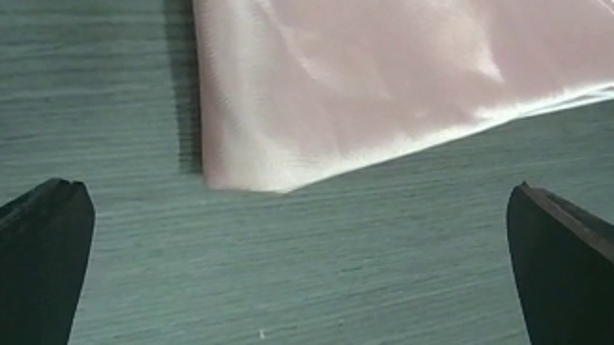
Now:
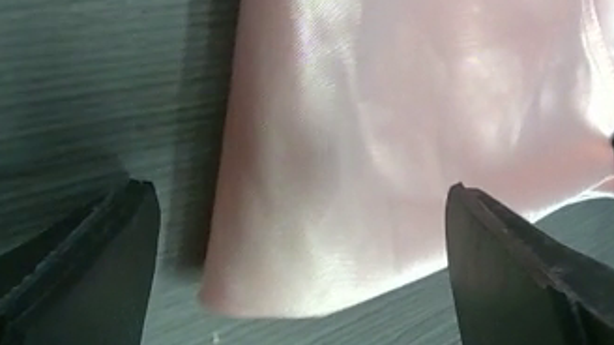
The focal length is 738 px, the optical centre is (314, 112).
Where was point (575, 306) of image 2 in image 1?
on the gripper
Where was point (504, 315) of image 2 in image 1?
on the gripper
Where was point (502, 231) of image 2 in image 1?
on the gripper
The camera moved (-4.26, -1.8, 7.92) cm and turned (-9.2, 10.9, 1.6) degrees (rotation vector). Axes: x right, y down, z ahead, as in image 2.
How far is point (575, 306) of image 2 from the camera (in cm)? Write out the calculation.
Match in image 1: it moves with the camera, so can't triangulate
Depth: about 8.4 cm
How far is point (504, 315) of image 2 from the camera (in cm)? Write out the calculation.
Match in image 1: it moves with the camera, so can't triangulate
Depth: about 10.7 cm
